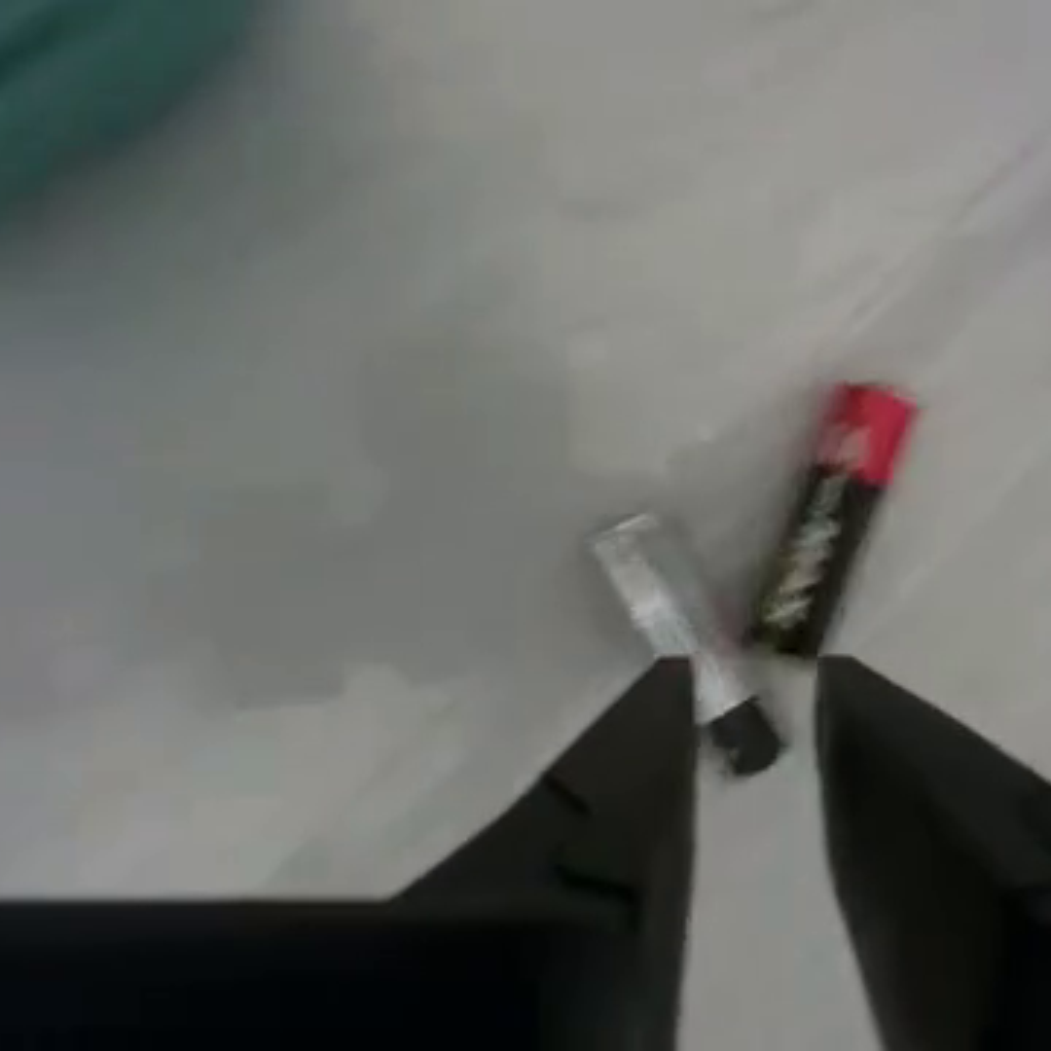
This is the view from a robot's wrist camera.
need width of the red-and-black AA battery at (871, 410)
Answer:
around 13 mm
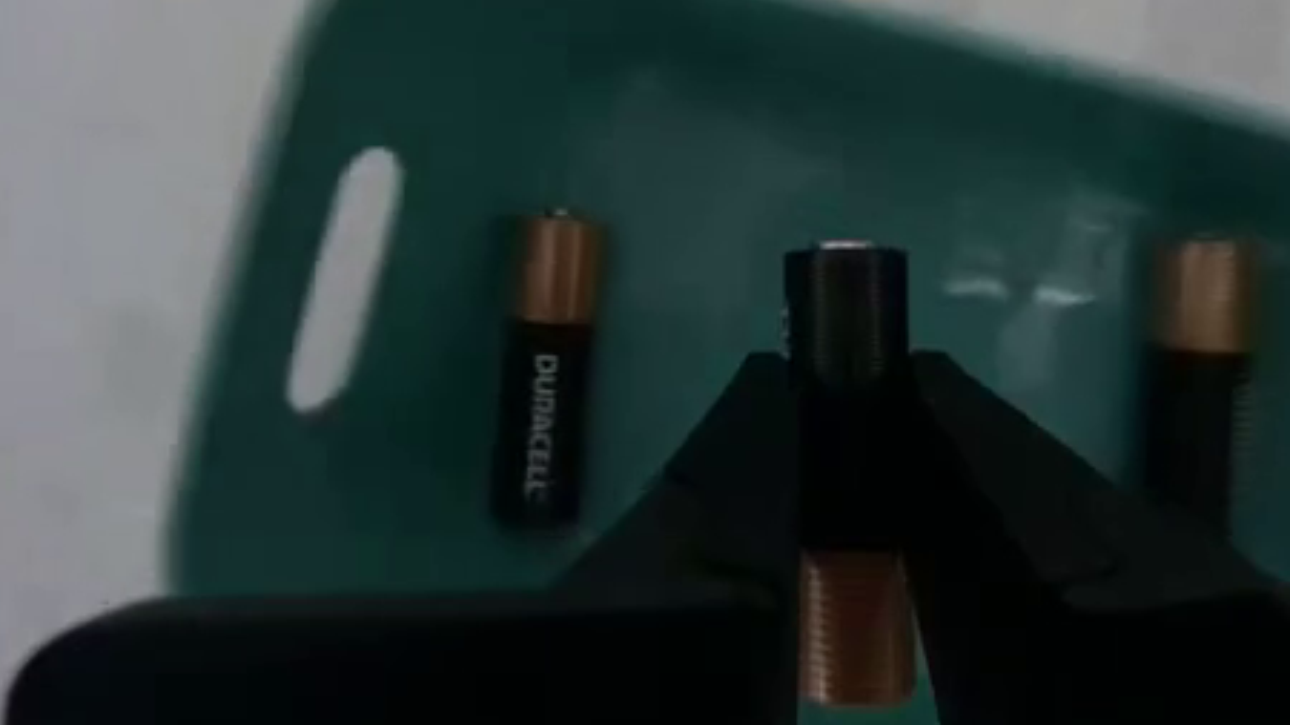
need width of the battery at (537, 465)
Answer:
around 13 mm
